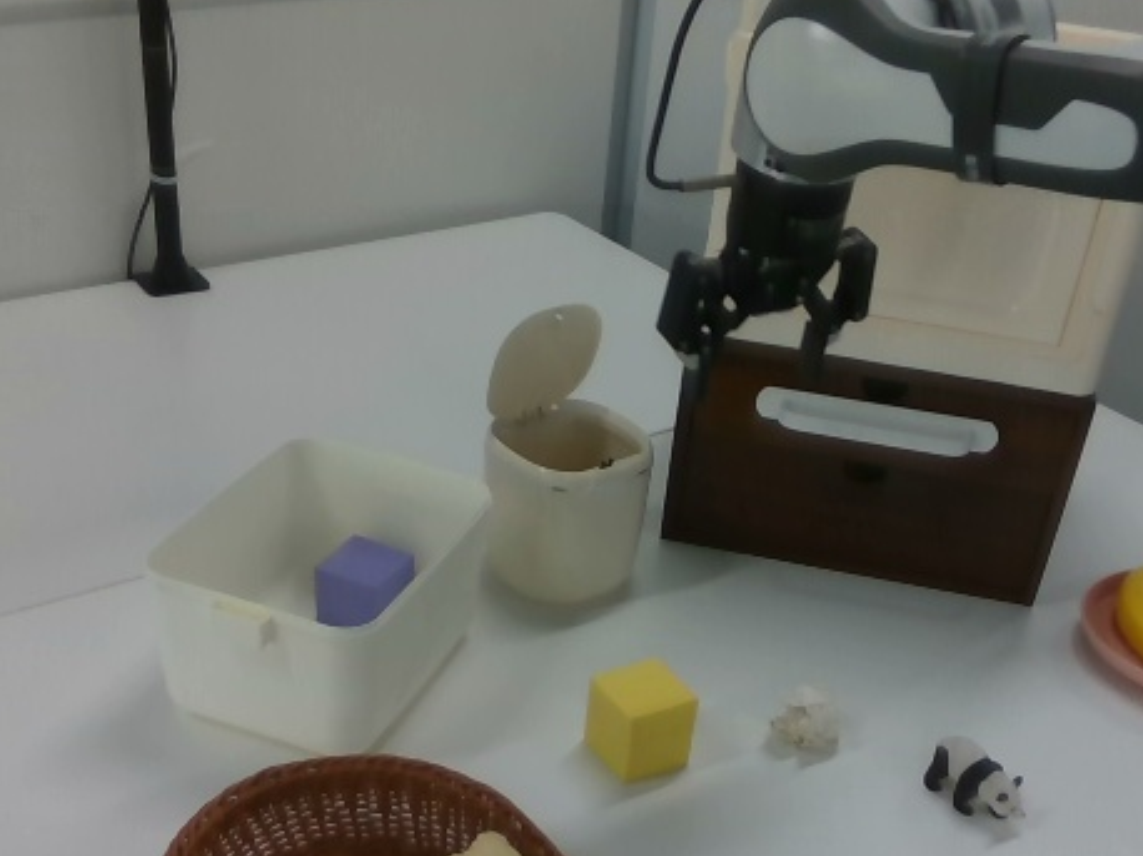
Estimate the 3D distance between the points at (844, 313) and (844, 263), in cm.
4.0
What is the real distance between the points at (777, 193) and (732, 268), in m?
0.06
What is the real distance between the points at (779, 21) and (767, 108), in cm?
4.2
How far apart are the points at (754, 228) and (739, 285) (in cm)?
4.5
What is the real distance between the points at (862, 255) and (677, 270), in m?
0.13
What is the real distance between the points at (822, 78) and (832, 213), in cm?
19.9
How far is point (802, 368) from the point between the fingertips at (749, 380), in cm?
4.2
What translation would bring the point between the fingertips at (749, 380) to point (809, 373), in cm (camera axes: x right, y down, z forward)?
4.3, -0.6, 0.7
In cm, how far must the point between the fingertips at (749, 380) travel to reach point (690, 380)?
5.5
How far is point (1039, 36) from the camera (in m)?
0.80
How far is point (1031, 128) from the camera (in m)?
0.69
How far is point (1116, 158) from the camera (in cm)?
66.9
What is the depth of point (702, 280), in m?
0.96
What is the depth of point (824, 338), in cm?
104.2
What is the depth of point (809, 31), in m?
0.74
